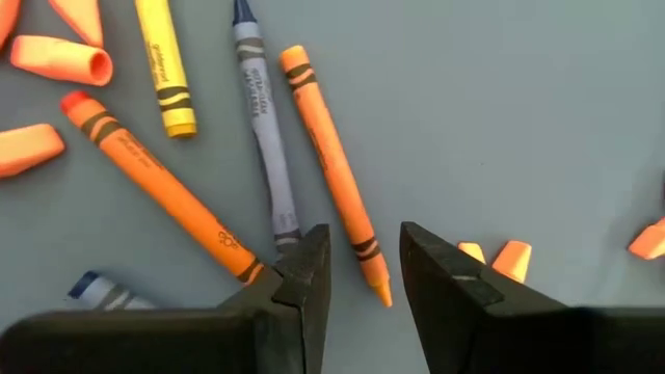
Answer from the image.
**What is the depth value of the orange crayon seen at <331, 165>?**
110 mm

**Depth to the spot at <231, 33>, please.**
107 mm

**Length of the straight line joining the spot at <231, 33> and the orange crayon seen at <331, 165>?**
53 mm

**Report the depth value at the spot at <121, 163>.**
95 mm

**Depth estimate for the spot at <145, 288>, please.**
102 mm

